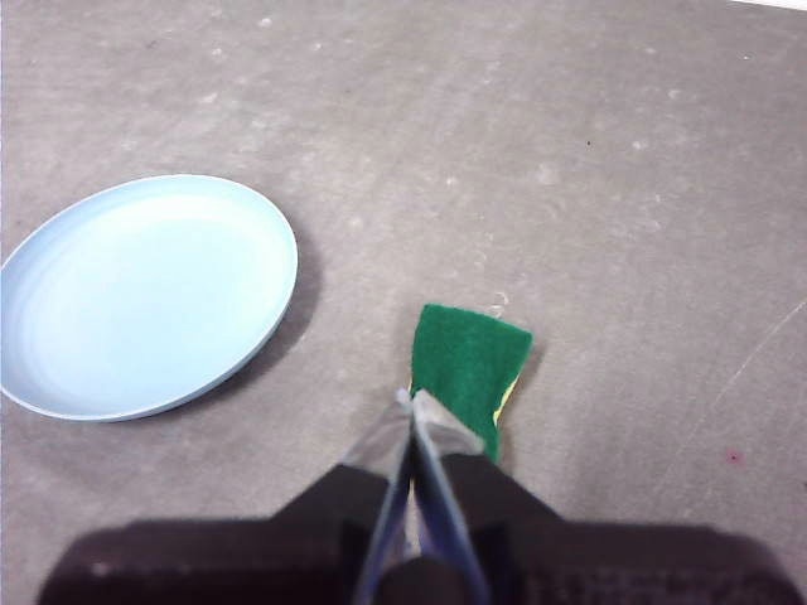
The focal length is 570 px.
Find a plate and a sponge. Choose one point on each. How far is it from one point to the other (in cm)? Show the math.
Plate: at (153, 286), depth ~ 39.7 cm
Sponge: at (469, 356), depth ~ 31.9 cm
Difference across the image ~ 21.6 cm
Depth difference = 39.7 - 31.9 = 7.8 cm
Distance = sqrt(difference across the image**2 + depth difference**2) = sqrt(21.6**2 + 7.8**2) = 23.0 cm
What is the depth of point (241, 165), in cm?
48.3
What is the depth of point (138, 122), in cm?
52.5
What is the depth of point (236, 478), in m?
0.320
